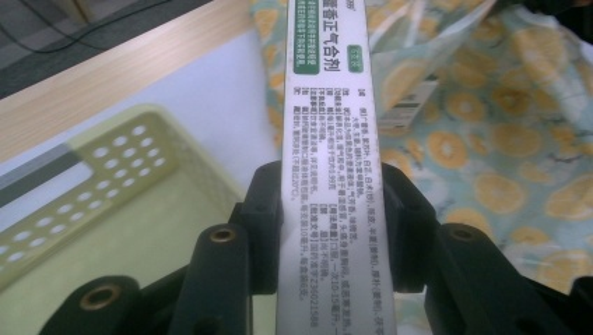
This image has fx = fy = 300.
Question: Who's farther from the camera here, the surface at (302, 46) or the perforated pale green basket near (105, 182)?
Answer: perforated pale green basket near (105, 182)

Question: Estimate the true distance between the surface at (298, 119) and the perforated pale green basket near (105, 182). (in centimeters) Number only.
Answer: 22.1

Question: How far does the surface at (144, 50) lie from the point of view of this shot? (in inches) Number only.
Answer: 15.1

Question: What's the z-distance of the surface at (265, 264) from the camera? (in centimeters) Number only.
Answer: 6.8

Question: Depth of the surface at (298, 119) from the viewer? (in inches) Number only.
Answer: 3.2

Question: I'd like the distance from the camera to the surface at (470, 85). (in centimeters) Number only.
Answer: 37.7

